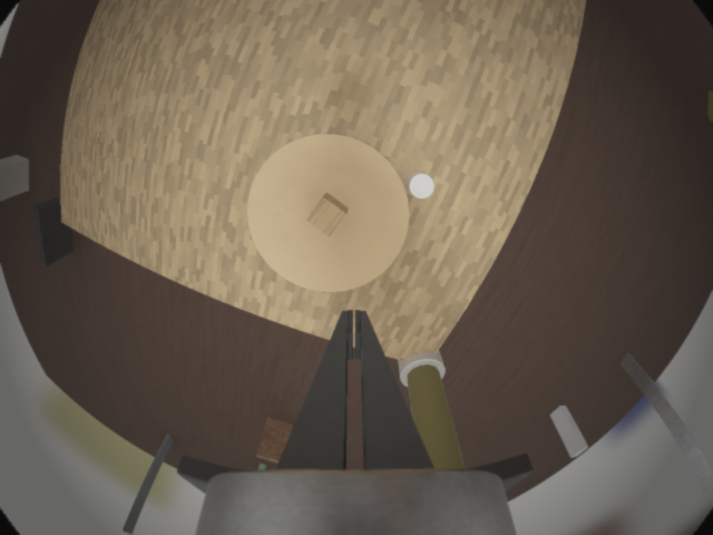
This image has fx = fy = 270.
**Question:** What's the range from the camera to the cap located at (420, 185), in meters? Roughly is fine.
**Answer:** roughly 0.33 meters

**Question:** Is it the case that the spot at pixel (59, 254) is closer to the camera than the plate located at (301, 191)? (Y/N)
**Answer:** N

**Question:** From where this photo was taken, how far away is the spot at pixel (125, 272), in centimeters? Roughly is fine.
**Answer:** roughly 114 centimeters

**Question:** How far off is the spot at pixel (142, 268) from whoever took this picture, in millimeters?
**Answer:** roughly 1125 millimeters

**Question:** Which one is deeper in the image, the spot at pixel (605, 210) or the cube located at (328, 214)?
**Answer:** the spot at pixel (605, 210)

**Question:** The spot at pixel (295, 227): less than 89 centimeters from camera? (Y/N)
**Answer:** Y

